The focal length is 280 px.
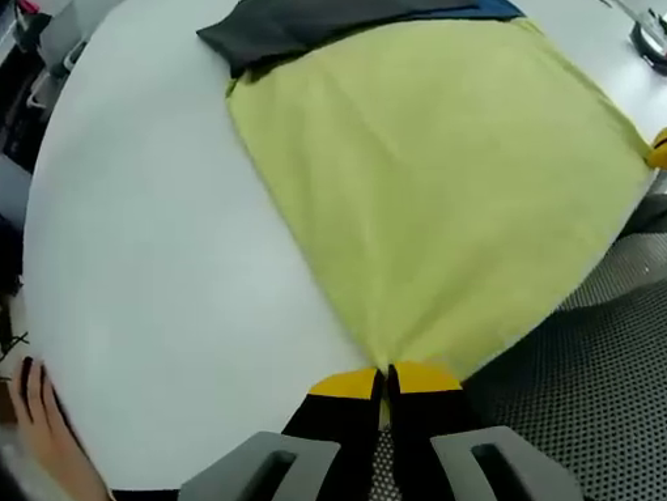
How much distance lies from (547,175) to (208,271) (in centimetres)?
21.9

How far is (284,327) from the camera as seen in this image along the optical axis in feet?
0.433

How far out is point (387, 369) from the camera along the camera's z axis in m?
0.116

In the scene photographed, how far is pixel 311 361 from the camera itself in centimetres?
12.7

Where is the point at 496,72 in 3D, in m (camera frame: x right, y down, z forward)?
(0.129, -0.148, 0.164)

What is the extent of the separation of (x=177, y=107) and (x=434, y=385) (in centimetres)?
25.3

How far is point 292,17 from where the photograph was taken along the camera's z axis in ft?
0.629

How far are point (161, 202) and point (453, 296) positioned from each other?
7.27 inches

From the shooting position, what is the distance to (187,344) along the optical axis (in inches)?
5.26

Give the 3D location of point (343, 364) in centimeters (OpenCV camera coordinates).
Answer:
(0.4, 5.5, 12.5)

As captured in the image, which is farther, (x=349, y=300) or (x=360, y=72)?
(x=360, y=72)

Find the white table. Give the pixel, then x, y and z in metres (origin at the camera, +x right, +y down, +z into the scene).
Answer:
[140,270], at (-0.126, 0.013, 0.147)

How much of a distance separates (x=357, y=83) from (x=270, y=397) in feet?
0.647

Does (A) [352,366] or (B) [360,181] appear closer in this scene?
(A) [352,366]

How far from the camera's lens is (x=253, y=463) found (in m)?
0.050

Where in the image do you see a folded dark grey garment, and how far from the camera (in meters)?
[324,16], 0.189 meters

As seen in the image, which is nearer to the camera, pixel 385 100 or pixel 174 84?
pixel 385 100

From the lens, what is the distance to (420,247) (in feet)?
0.431

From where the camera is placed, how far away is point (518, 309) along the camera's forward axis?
0.389ft

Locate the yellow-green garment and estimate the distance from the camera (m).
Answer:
(428, 179), 0.143 m
